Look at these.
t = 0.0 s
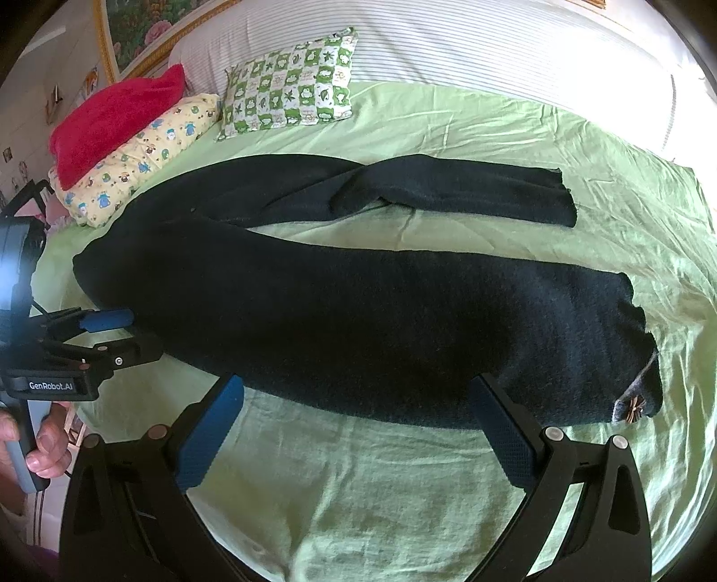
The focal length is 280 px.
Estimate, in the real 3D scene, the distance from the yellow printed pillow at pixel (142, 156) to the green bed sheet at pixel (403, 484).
About 0.779 m, straight-line.

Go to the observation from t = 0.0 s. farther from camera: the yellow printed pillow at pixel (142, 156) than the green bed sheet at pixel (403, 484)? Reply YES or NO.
YES

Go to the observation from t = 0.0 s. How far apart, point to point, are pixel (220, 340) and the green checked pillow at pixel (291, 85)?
Straight line: 0.522 m.

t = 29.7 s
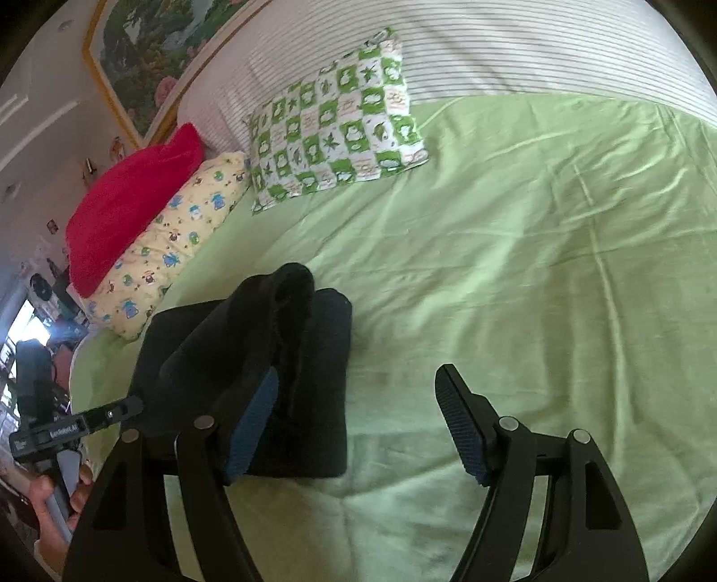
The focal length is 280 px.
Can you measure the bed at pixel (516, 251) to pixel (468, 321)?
About 0.078 m, straight-line.

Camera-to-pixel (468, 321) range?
0.171 m or so.

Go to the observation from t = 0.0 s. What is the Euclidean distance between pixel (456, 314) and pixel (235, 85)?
Approximately 0.693 m.

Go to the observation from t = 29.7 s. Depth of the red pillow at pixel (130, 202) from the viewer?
Roughly 0.412 m.

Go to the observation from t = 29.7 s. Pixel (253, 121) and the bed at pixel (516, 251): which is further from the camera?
Pixel (253, 121) is the more distant one.

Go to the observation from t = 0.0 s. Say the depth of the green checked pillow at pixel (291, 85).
It's about 0.430 m away.

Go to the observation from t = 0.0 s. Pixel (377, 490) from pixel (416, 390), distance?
Roughly 0.056 m.

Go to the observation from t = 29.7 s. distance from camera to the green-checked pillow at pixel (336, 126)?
Around 0.333 m.

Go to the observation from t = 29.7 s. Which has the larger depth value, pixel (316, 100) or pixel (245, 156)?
Pixel (245, 156) is further away.

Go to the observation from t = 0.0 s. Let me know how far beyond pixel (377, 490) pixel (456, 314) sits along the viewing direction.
Roughly 0.043 m farther from the camera.

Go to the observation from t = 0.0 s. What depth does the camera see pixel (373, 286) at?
It's 0.181 m away.

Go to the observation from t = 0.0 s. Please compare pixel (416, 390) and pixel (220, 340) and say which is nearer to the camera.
Closer: pixel (416, 390)

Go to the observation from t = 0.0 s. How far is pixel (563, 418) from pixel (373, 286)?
Approximately 0.141 m.

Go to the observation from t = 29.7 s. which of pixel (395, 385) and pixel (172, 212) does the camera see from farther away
Pixel (172, 212) is further away.

